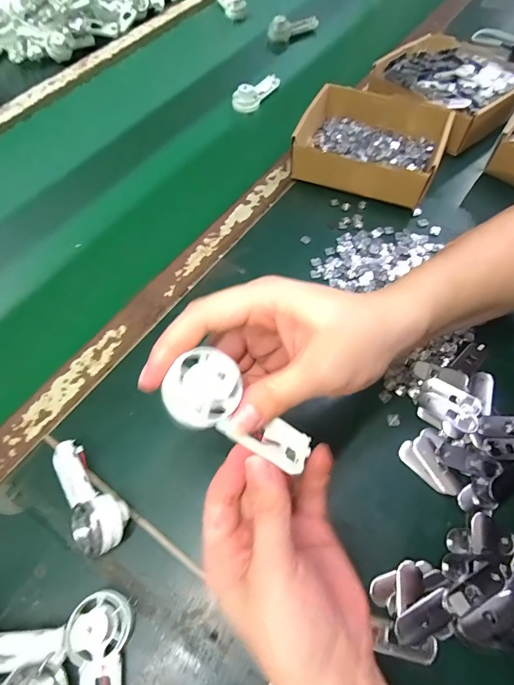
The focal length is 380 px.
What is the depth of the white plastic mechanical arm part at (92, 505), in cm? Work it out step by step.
Opposite edges: (69, 439), (100, 556)
Physical span: about 9.4 cm
Span in pixels = sqrt((100 - 69)^2 + (556 - 439)^2) = 121 px
Distance = focal length * physical span / span in pixels = 380 * 9.4 / 121 = 29.5 cm
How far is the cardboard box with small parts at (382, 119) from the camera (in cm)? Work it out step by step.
Opposite edges: (297, 124), (440, 161)
Physical span: about 18.7 cm
Span in pixels = sqrt((440 - 297)^2 + (161 - 124)^2) = 148 px
Distance = focal length * physical span / span in pixels = 380 * 18.7 / 148 = 48.0 cm
